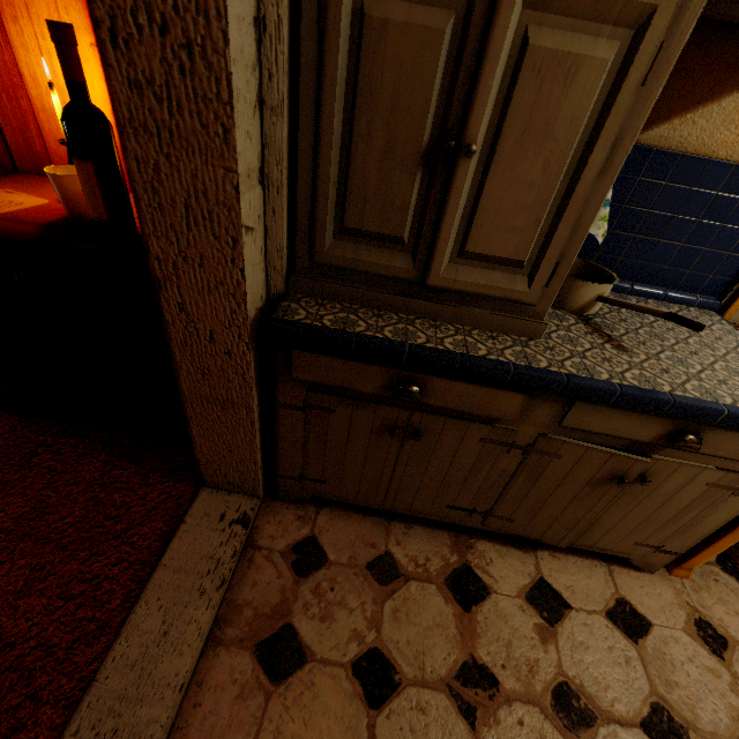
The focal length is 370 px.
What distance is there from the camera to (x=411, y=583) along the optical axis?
125 cm

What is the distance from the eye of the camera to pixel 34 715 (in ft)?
2.92

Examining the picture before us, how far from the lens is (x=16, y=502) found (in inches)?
49.8

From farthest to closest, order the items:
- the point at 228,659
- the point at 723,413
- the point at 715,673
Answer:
the point at 715,673 → the point at 228,659 → the point at 723,413

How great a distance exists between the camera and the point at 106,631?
1.03m

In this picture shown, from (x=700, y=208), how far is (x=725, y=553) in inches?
53.9

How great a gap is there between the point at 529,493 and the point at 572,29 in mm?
1138

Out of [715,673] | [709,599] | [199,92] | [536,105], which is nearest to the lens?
[199,92]

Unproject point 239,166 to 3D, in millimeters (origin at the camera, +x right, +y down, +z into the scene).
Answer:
(-244, -381, 695)

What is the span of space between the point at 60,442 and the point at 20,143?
1.13 metres

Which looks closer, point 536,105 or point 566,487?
point 536,105

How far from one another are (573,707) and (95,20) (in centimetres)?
188

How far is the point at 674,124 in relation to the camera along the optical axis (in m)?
1.10

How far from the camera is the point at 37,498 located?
4.22 feet

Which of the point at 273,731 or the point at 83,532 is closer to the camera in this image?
the point at 273,731

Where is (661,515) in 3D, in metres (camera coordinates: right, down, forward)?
(0.93, 0.46, 1.17)

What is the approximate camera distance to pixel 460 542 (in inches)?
54.6

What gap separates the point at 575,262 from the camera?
1284 millimetres

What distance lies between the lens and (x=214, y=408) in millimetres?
1103

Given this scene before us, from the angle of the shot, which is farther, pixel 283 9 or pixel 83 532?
pixel 83 532

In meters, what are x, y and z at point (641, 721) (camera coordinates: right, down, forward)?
(0.77, 1.00, 1.05)

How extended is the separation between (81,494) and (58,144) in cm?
127

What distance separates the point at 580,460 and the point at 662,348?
0.41 meters
